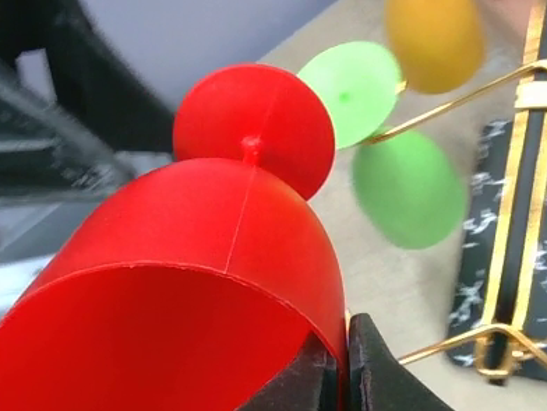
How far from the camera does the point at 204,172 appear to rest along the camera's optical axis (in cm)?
14.0

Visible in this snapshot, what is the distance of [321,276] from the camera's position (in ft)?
0.416

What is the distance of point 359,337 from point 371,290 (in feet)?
1.549

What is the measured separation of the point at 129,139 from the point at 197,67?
1.652 feet

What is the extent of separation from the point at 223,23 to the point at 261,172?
0.641 metres

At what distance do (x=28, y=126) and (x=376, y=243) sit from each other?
1.404 feet

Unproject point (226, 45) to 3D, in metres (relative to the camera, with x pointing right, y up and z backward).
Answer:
(-0.060, 0.212, -0.774)

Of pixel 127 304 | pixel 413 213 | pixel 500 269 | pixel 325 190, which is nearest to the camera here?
pixel 127 304

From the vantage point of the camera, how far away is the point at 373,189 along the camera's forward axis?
40.6 cm

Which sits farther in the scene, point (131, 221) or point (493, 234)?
point (493, 234)

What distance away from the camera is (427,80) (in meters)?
0.478

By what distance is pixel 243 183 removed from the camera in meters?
0.138

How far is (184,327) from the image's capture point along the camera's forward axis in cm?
16.7

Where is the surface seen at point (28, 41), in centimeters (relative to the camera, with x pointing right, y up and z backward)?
(-11.7, 7.8, -29.1)

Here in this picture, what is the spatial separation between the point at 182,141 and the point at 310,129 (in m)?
0.057

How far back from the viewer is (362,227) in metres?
0.612

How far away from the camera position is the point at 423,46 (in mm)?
449

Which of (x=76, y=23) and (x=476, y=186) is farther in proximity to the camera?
(x=476, y=186)

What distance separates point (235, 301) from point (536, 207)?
0.179 metres

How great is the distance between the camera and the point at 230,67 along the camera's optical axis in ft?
0.807

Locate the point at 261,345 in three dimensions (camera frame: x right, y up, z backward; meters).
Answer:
(-0.004, -0.043, -0.165)

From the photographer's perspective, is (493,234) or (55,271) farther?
(493,234)

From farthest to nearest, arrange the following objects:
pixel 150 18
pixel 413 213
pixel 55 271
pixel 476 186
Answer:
pixel 150 18
pixel 476 186
pixel 413 213
pixel 55 271
